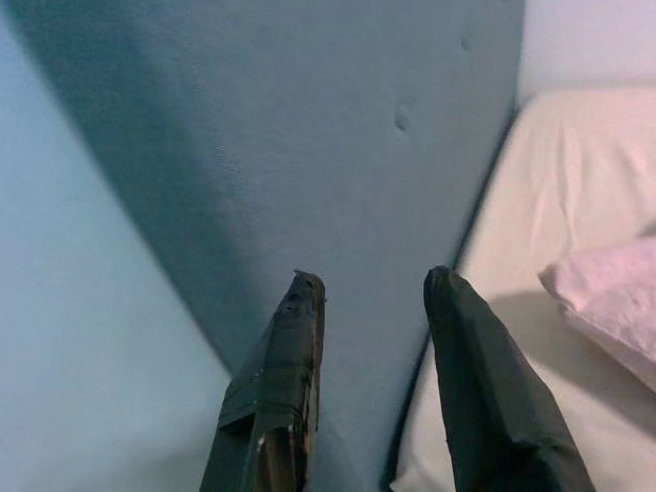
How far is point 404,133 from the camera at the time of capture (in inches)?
14.82

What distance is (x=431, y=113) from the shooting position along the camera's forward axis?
16.77 inches

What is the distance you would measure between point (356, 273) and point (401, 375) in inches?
7.07

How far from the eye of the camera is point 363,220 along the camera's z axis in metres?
0.334

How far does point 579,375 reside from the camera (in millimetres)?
426

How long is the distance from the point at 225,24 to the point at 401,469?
42.7 cm

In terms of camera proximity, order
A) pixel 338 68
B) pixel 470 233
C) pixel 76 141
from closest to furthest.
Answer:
pixel 76 141, pixel 338 68, pixel 470 233

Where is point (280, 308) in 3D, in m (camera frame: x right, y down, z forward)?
(-0.009, 0.013, 0.087)

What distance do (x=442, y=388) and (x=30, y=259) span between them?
222mm

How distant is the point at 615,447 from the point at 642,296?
136mm

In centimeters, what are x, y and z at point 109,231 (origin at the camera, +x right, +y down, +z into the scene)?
(-12.7, -0.9, 25.0)

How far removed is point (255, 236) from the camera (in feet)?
0.790

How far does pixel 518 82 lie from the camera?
84.8cm

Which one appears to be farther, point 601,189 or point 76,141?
point 601,189

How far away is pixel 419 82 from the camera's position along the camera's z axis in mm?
386

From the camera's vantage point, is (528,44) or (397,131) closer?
(397,131)

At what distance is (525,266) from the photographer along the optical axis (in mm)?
552

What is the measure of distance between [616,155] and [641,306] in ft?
1.435

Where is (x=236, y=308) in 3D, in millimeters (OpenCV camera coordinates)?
(-56, 38, 263)

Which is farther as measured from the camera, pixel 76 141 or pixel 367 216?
pixel 367 216

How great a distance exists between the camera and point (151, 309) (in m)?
0.283

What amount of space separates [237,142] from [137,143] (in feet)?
0.161

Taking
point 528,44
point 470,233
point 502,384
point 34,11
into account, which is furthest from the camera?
point 528,44
